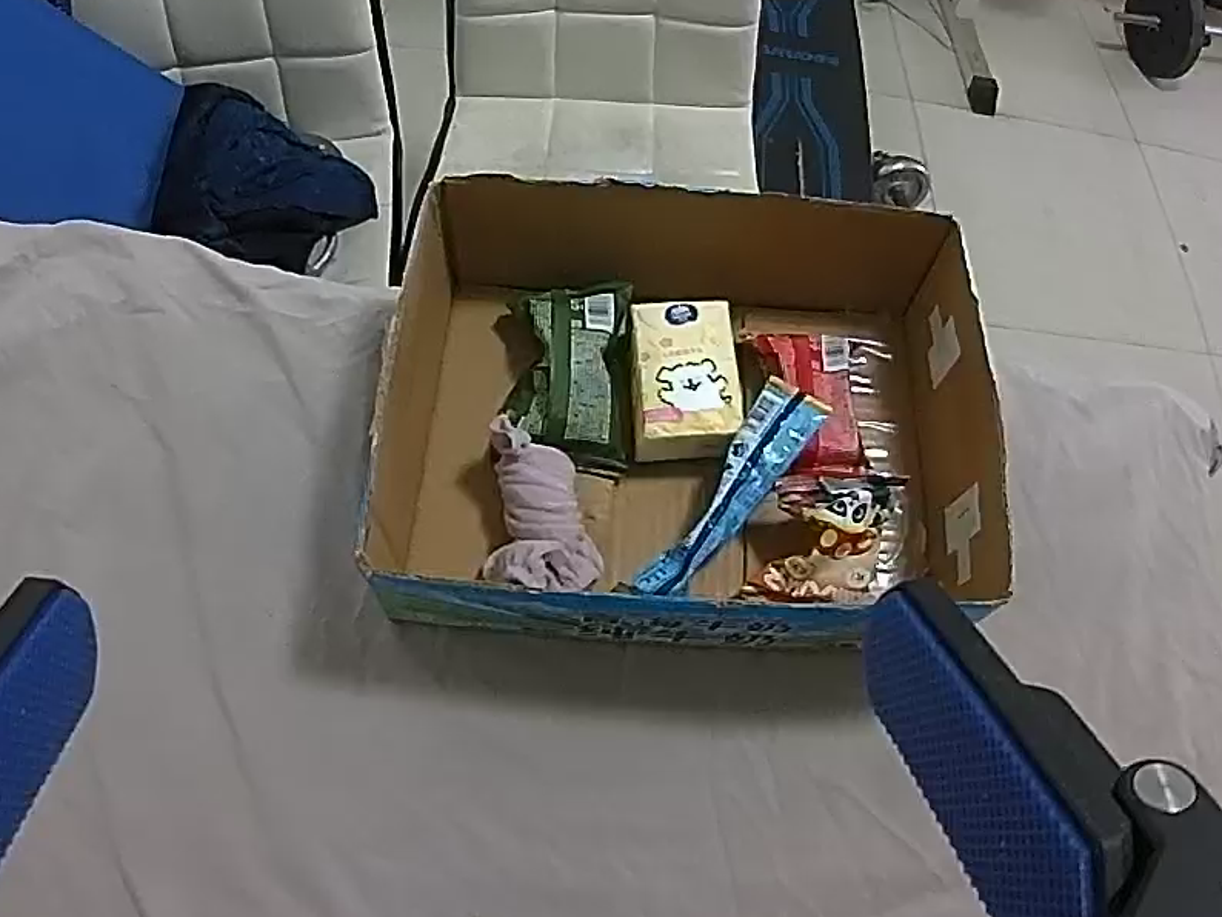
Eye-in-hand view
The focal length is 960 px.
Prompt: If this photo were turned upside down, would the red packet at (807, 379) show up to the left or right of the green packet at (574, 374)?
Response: Left

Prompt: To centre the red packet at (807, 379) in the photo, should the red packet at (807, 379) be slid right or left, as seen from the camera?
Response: Left

